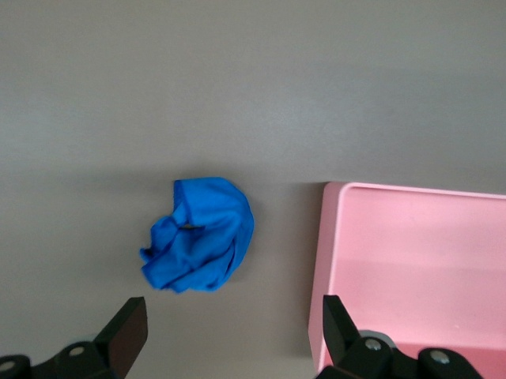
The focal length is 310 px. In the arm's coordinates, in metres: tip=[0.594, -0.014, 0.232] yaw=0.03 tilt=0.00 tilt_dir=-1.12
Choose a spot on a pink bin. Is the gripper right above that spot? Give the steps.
Pink bin: at (411, 260)
Where the gripper would land: (244, 216)
Offset right in the image ≈ 0.227 m
Offset up in the image ≈ -0.068 m
Image right, in the arm's axes = (cos(yaw), sin(yaw)) = (cos(0.03), sin(0.03)) = (1.000, 0.030)
Image up, in the arm's axes = (-sin(yaw), cos(yaw)) = (-0.030, 1.000)
Move = offset right × image right + offset up × image up = 0.227 × (1.000, 0.030) + (-0.068) × (-0.030, 1.000) = (0.229, -0.061) m
Goal = tip + move = (0.594, -0.014) + (0.229, -0.061) = (0.823, -0.075) m
Length of the move = √(0.229² + (-0.061)²) = 0.237 m
Lined up (within 0.02 m)? 0.237 ≥ 0.02, so no
